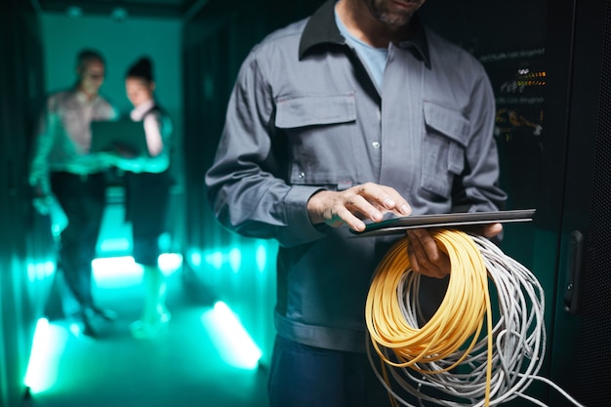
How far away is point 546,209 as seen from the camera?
1.42 metres

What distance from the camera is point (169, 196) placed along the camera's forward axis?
2.43 metres

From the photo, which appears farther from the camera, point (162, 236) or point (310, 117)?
point (162, 236)

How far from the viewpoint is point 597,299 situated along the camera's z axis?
1274 mm

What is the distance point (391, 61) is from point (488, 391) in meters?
0.76

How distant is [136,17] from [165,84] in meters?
0.28

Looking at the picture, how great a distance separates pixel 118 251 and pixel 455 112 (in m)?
1.41

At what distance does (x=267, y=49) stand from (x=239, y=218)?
41 cm

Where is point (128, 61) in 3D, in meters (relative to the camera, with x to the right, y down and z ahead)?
(-0.70, -0.56, 2.16)

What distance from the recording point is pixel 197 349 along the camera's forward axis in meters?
2.36

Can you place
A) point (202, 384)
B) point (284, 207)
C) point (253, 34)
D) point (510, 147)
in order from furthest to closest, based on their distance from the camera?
1. point (253, 34)
2. point (202, 384)
3. point (510, 147)
4. point (284, 207)

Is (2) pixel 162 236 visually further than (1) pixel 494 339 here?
Yes

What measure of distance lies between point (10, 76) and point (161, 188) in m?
0.71

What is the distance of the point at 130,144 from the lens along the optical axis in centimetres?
218

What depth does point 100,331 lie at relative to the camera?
2.25 m

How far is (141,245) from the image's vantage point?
2246 mm

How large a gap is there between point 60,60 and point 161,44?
393 millimetres

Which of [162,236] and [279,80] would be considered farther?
[162,236]

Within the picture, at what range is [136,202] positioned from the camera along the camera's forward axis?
2.29 metres

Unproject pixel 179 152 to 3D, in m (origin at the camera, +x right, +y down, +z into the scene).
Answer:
(-0.54, -0.22, 2.35)

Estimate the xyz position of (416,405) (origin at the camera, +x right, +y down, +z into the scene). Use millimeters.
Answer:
(296, 540, 1468)

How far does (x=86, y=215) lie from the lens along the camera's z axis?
2.19m

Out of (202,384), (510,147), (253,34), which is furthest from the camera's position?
(253,34)
